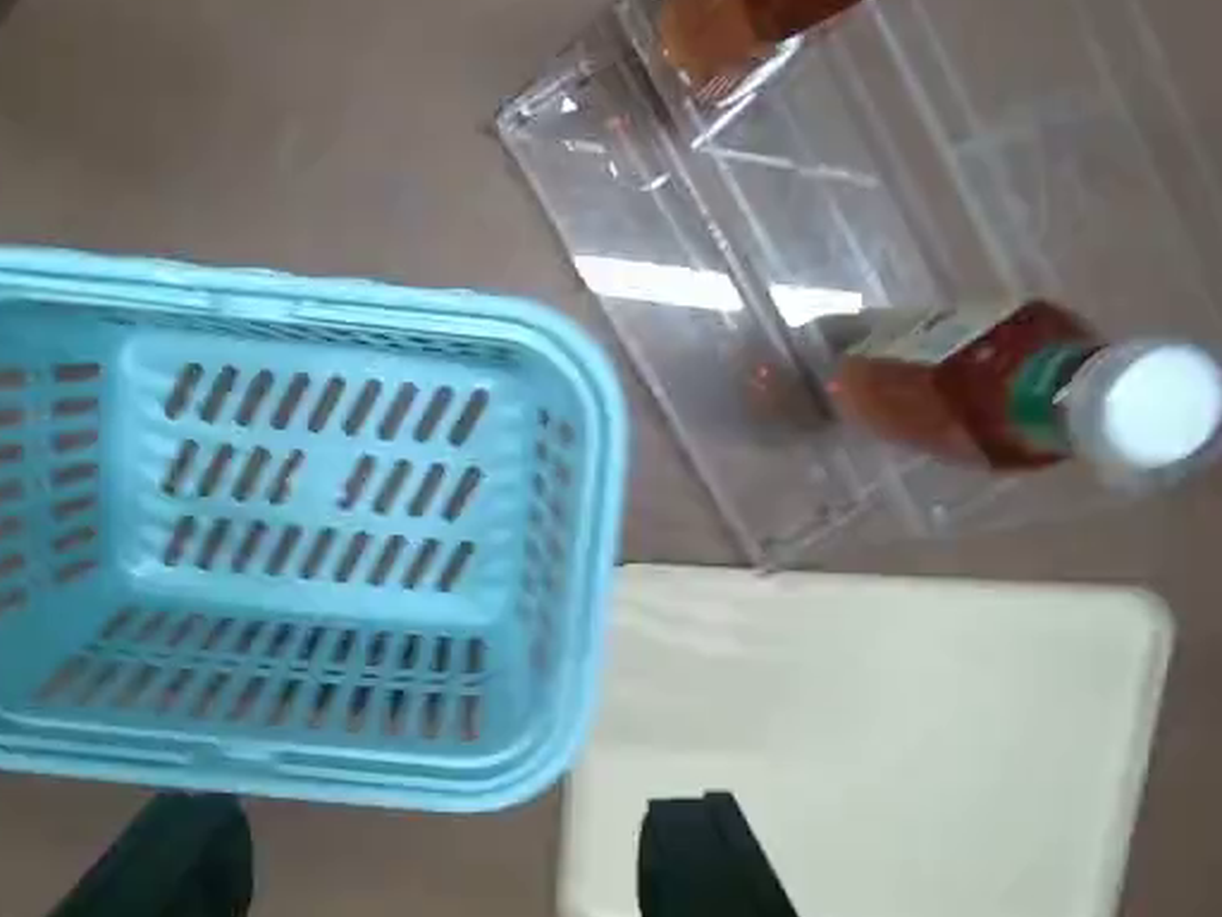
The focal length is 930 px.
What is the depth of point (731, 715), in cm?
60.5
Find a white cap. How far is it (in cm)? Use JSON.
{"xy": [1149, 402], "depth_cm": 28.8}
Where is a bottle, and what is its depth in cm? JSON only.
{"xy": [1006, 385], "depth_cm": 34.5}
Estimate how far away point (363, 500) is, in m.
0.57
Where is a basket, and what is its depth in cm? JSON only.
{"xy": [220, 528], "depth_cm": 57.9}
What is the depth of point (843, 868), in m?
0.63
